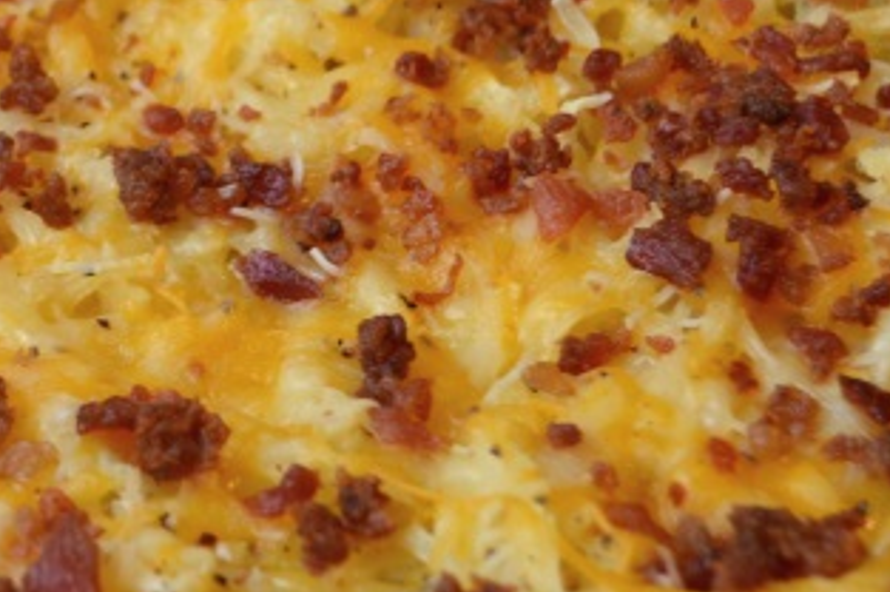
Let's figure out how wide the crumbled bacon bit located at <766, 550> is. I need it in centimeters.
Looks like 1 centimeter.

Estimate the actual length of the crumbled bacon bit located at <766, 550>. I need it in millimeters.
25 millimeters, roughly.

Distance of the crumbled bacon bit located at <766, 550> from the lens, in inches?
It's roughly 19 inches from the lens.

